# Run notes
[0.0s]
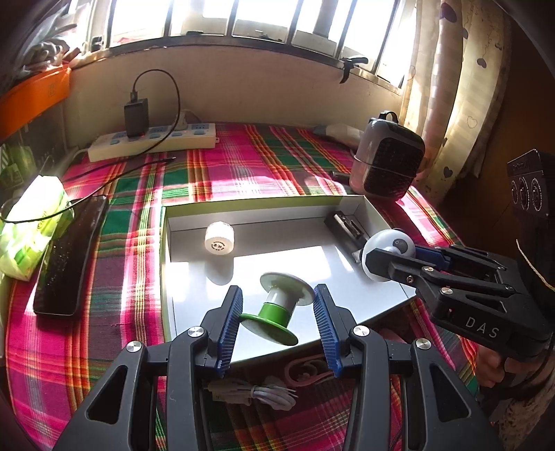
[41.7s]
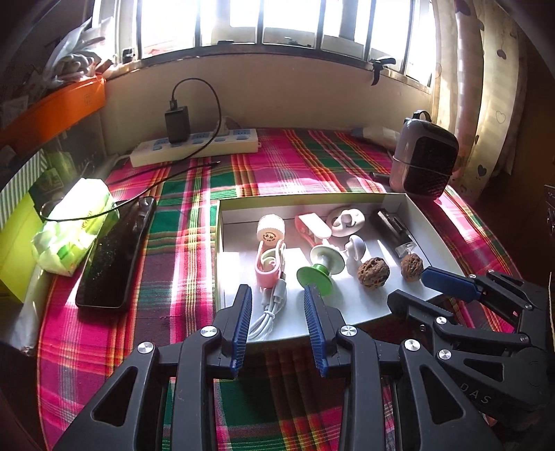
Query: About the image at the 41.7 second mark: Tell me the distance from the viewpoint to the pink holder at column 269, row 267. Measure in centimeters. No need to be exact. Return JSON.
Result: {"value_cm": 18}
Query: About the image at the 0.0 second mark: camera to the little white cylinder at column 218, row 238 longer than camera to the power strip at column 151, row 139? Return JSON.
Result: {"value": false}
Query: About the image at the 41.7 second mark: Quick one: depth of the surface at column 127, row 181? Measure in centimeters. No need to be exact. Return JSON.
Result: {"value_cm": 30}
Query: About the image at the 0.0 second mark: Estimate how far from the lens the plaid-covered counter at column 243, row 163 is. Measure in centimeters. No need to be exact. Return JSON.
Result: {"value_cm": 33}
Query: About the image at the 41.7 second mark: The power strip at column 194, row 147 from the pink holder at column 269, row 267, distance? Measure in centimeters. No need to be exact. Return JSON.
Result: {"value_cm": 29}
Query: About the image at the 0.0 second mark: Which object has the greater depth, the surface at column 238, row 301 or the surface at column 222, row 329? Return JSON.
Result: {"value": "surface at column 238, row 301"}
